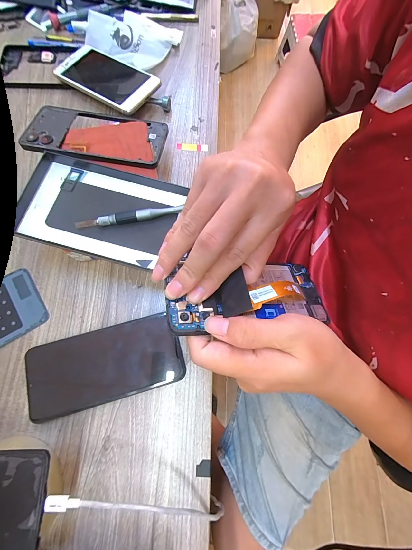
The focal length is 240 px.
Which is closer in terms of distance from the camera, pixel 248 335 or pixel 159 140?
pixel 248 335

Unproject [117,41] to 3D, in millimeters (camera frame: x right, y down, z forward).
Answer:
(-138, -363, 372)

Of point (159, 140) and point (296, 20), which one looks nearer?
point (159, 140)

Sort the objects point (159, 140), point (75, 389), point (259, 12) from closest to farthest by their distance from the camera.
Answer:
point (75, 389) < point (159, 140) < point (259, 12)

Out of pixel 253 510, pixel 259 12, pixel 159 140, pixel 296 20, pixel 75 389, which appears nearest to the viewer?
pixel 75 389

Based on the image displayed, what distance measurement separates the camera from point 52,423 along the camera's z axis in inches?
9.73

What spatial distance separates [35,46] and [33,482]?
0.57m

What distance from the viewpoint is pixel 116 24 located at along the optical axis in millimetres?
367

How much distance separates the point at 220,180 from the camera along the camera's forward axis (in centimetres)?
17.3

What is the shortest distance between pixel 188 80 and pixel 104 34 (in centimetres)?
14.5

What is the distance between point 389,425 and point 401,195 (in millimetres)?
217

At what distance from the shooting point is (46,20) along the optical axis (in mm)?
396

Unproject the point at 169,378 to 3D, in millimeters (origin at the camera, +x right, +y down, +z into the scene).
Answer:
(-39, 111, 256)

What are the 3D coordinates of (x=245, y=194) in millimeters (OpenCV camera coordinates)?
(27, -56, 165)

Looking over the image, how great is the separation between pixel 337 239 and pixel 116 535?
1.225ft

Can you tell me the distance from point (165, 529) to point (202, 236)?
10.90 inches

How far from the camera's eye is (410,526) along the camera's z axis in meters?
0.82

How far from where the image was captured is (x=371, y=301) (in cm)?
24.2

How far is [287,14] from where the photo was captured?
1432 millimetres

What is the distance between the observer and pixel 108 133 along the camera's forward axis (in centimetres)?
30.0

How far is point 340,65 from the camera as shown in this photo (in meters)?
0.26

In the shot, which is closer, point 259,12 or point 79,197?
point 79,197

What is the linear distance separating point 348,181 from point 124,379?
0.31m
